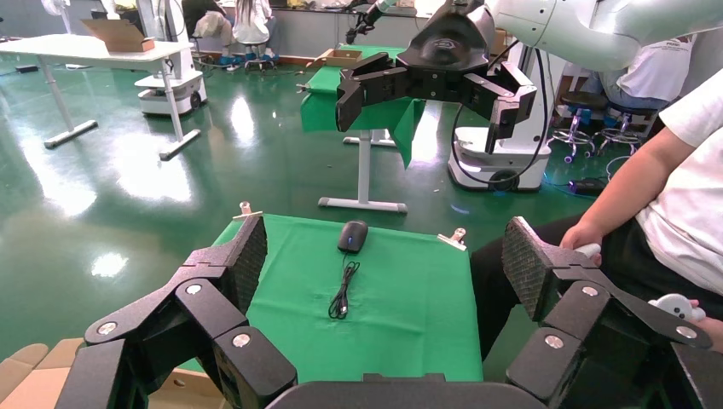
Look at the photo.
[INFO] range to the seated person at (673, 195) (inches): 23.8
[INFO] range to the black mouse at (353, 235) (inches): 34.5
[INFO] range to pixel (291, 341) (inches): 25.8
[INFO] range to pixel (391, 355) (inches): 25.2
